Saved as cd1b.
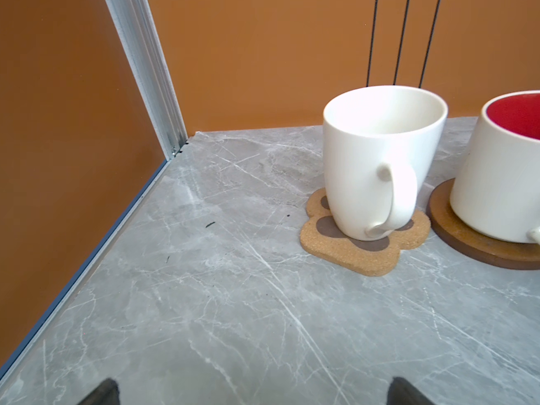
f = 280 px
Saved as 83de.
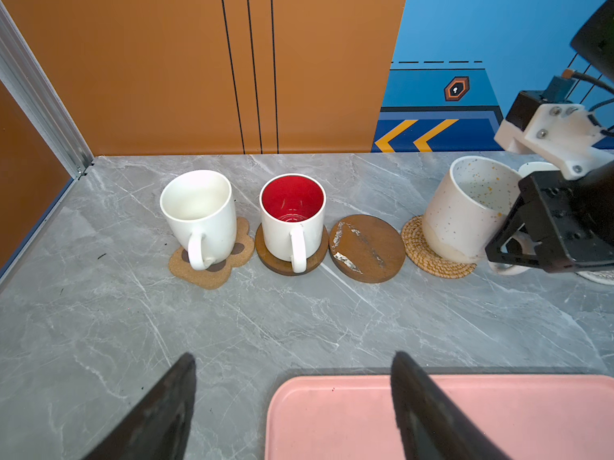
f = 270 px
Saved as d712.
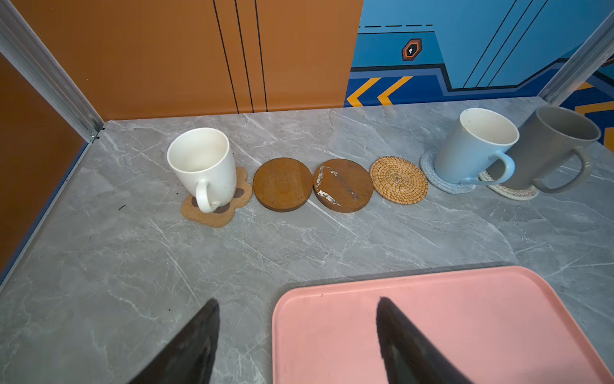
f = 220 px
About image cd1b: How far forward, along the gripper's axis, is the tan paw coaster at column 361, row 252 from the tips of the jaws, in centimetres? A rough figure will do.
15 centimeters
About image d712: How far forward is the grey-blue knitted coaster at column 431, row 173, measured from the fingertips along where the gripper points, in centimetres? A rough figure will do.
32 centimeters
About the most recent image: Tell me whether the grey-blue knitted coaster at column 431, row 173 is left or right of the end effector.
right
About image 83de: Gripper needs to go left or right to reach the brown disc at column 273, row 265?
left
